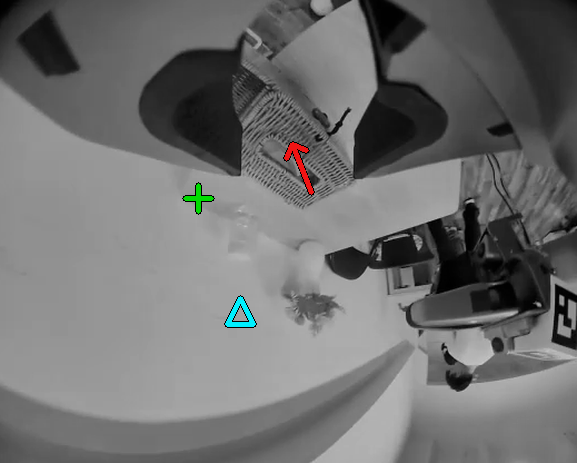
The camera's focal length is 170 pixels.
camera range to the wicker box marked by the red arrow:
22.3 cm
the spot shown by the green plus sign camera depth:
44.5 cm
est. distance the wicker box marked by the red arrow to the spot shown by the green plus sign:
34.1 cm
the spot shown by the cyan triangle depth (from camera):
45.2 cm
